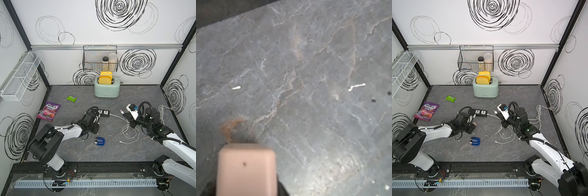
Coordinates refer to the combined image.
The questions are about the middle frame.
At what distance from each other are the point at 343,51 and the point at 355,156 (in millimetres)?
73

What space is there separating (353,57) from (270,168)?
110 millimetres

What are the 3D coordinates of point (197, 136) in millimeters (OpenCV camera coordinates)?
(-60, 23, 100)

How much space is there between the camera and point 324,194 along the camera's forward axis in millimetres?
130

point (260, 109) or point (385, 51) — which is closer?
point (260, 109)

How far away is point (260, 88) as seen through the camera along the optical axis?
0.121m

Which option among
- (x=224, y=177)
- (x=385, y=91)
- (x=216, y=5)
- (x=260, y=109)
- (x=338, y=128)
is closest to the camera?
(x=224, y=177)

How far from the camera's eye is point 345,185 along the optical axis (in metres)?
0.137

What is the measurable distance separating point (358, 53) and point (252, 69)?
8.6cm

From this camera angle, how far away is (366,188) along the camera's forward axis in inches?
5.63

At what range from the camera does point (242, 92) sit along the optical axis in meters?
0.115

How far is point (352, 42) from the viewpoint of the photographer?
0.156 meters

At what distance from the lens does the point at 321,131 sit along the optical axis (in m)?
0.135

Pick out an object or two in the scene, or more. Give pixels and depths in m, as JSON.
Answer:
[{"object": "pink plug adapter", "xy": [246, 176], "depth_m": 0.075}]

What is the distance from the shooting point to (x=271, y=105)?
122 mm

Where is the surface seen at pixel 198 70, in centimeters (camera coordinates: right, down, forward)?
(-6.3, -1.7, 10.4)
